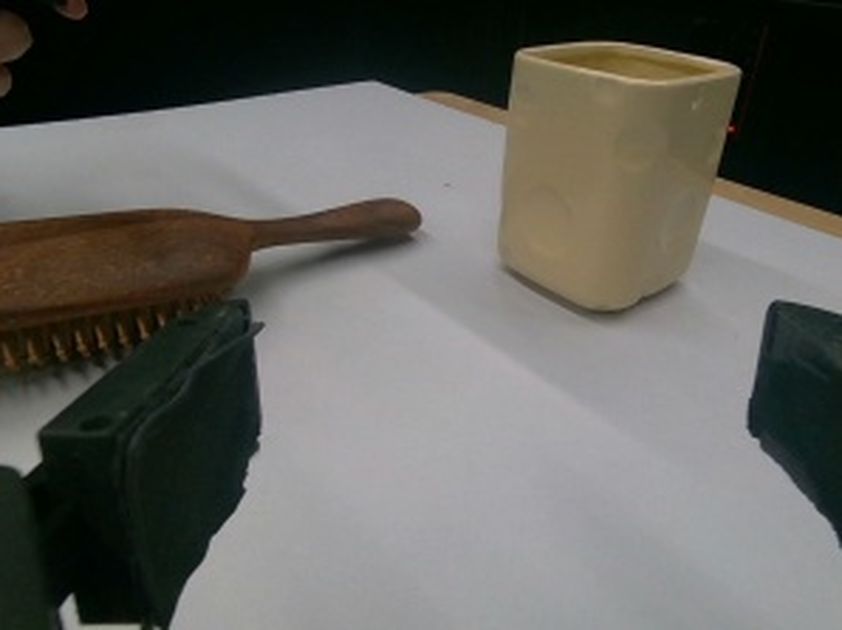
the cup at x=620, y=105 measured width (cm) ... 9.4
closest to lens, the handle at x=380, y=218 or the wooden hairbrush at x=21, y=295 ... wooden hairbrush
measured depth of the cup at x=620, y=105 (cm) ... 23.9
